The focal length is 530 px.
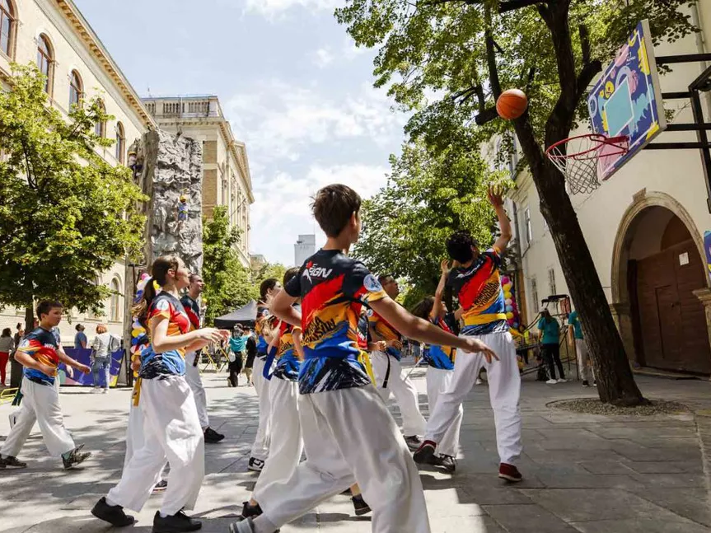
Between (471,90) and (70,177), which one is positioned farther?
(70,177)

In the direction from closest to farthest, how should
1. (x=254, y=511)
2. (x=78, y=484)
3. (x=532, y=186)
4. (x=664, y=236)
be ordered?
(x=254, y=511) → (x=78, y=484) → (x=664, y=236) → (x=532, y=186)

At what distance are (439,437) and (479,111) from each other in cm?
759

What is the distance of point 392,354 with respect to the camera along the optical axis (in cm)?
581

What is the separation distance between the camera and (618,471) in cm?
427

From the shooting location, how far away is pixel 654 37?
7671 millimetres

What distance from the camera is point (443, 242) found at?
22.4 m

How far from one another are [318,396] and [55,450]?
14.2 feet

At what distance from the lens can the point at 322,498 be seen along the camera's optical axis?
2.70 m

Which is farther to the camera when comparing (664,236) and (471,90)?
(664,236)

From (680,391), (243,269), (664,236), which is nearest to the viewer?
(680,391)

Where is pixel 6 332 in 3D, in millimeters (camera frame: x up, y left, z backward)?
(-1831, 9631, -15493)

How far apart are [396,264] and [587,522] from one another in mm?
21854

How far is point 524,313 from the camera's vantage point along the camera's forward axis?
25844 millimetres

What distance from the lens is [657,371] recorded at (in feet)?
42.4

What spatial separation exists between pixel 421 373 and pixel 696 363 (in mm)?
8547

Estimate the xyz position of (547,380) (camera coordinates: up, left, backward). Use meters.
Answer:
(-2.94, -4.97, -13.17)

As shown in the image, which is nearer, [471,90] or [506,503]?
[506,503]

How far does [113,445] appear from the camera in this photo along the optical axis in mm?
6839

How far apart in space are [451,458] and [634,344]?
11.5 m

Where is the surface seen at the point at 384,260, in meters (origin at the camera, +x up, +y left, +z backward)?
(0.29, -1.49, -26.19)

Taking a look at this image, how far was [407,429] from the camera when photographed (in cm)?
588

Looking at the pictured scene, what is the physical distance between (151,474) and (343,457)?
1868mm
